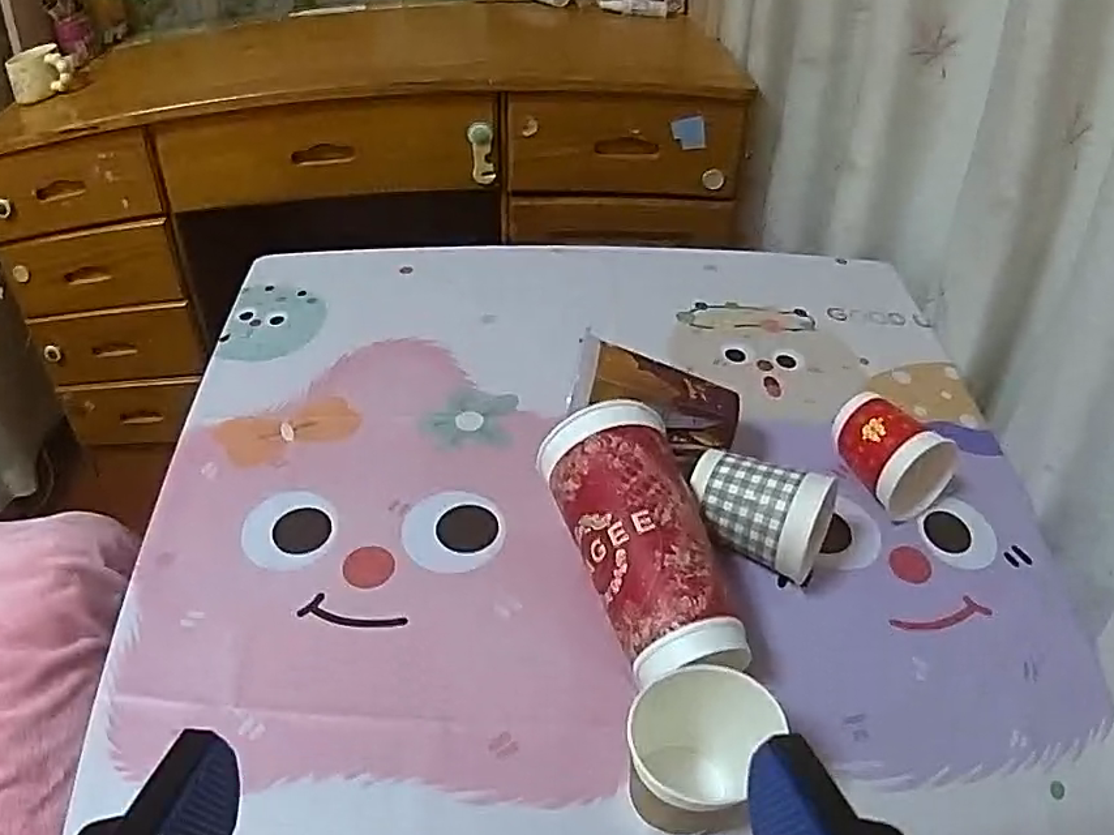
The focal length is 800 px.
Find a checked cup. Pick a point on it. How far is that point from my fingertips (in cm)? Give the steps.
Where the fingertips would meet: pixel (493, 728), depth ~ 13.1 cm
Checked cup: pixel (758, 506), depth ~ 50.0 cm
Forward = object depth - fingertip depth = 50.0 - 13.1 = 36.9 cm
Right of the fingertips ~ 17.1 cm
Down from the fingertips ~ -4.3 cm
Distance = sqrt(forward**2 + right**2 + down**2) = sqrt(36.9**2 + 17.1**2 + (-4.3)**2) = 40.9 cm
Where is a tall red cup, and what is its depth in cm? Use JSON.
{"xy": [638, 539], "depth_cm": 46.3}
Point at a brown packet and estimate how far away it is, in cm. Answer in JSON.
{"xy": [656, 382], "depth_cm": 55.9}
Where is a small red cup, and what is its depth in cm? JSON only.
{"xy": [892, 452], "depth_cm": 54.3}
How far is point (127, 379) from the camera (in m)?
1.49
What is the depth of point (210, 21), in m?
1.56
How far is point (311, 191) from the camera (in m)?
1.22
